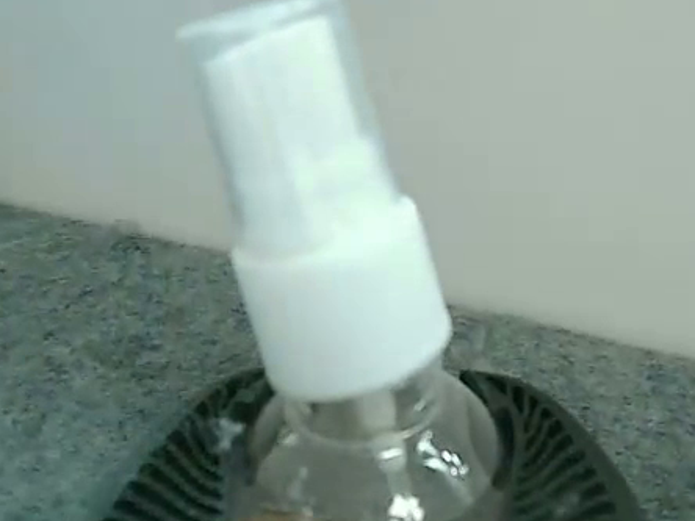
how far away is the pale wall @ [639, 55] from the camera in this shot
around 20.5 centimetres
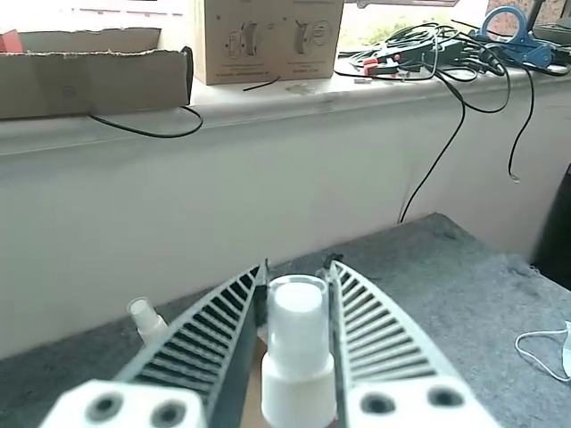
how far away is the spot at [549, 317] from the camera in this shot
around 58.0 centimetres
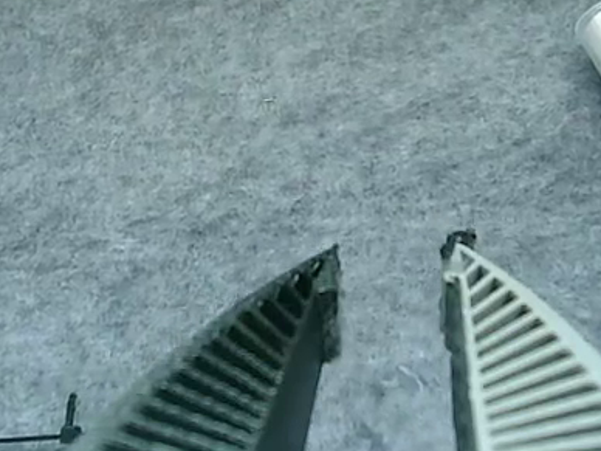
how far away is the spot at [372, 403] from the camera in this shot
around 19.5 centimetres
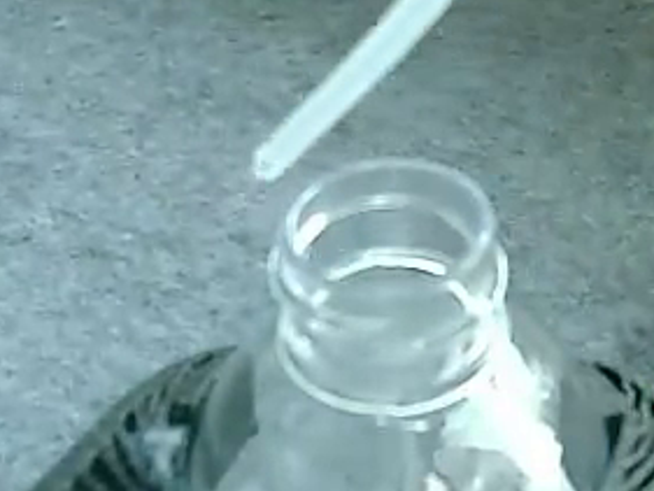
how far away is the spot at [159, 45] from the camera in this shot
around 43.3 centimetres
